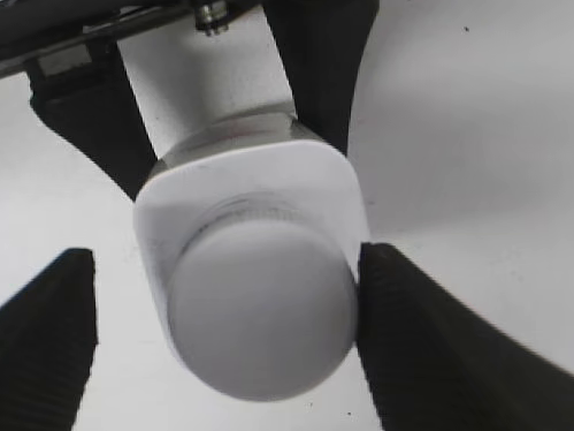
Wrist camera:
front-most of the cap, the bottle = cap
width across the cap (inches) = 1.4
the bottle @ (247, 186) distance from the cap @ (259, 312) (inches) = 1.3
